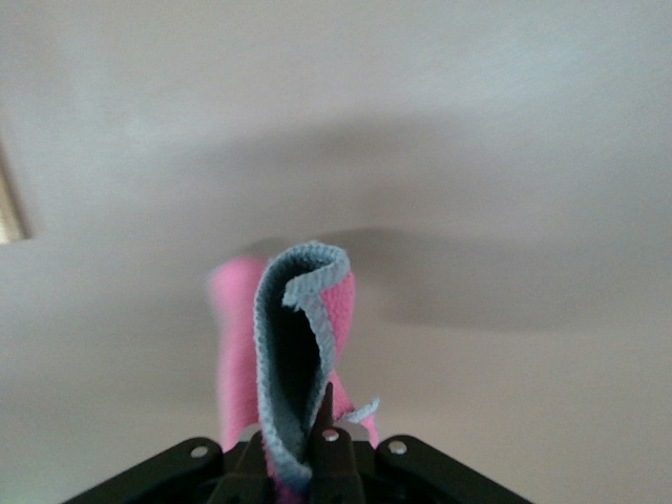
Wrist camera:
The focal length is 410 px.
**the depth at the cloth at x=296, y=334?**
0.174 meters.

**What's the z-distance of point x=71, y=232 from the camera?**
0.404 meters.

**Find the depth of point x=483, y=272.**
0.325 meters.

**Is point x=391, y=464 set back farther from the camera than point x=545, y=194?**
No.

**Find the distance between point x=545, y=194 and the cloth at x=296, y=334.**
0.224 meters.

